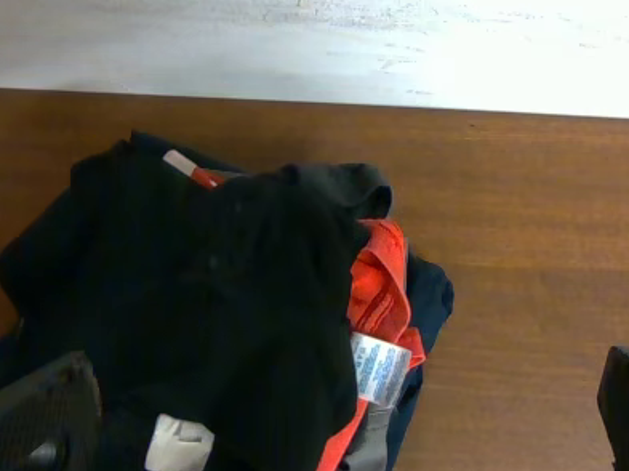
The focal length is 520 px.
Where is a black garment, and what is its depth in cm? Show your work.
Position in the image: (172, 277)
Opposite edges: (0, 281), (349, 354)
Size in the image = √((349 − 0)² + (354 − 281)²) = 357 px
Actual size ≈ 21.5 cm
Depth = focal length × actual size / size in the image = 520 × 21.5 / 357 = 31.3 cm
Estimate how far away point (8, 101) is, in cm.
48.0
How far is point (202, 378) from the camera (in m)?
0.268
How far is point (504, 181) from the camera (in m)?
0.473
